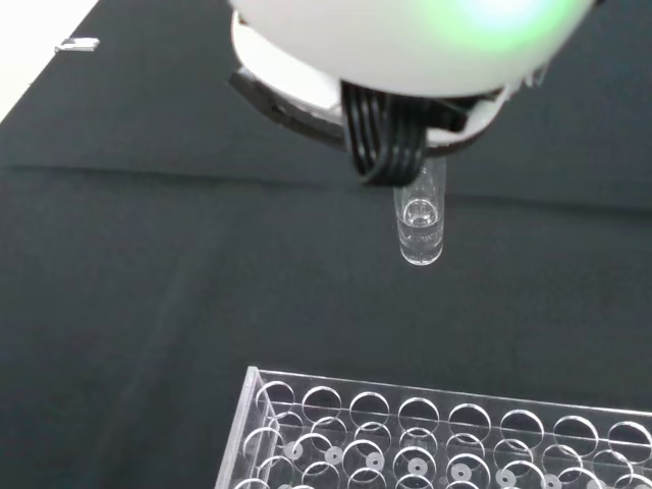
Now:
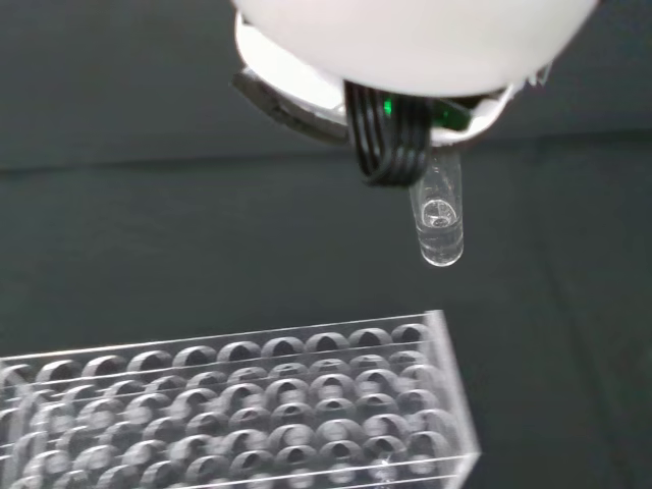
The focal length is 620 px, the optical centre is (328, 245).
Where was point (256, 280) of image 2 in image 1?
[510, 333]
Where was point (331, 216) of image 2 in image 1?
[603, 276]
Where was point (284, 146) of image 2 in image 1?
[548, 190]
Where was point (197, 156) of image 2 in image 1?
[450, 188]
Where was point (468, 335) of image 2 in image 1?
out of view
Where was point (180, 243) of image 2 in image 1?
[427, 277]
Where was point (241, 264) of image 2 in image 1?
[494, 311]
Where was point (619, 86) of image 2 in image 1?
out of view
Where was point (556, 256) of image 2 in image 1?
out of view
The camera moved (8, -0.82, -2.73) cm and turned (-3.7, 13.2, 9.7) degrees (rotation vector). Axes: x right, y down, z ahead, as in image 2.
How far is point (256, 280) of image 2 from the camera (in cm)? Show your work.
Match in image 1: (510, 333)
Lens distortion: small
With the camera's turn undone = (510, 333) rotated by (3.7, -13.2, -9.7) degrees = (370, 271)
Shift in x = 370 - 256 = 114 px
Pixels from centre = 370 - 328 = 42 px
Depth = (focal length · move right - pixels from centre · move ahead) / shift = (620 · 8 - 42 · (-2.73)) / 114 = (4960 - (-114.66)) / 114 = 5074.66 / 114 = 44.5 cm
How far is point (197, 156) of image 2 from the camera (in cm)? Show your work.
Match in image 1: (450, 188)
Lens distortion: small
With the camera's turn undone = (450, 188) rotated by (3.7, -13.2, -9.7) degrees = (292, 141)
Shift in x = 292 - 197 = 95 px
Pixels from centre = 292 - 328 = -36 px
Depth = (focal length · move right - pixels from centre · move ahead) / shift = (620 · 8 - (-36) · (-2.73)) / 95 = (4960 - 98.28) / 95 = 4861.72 / 95 = 51.2 cm
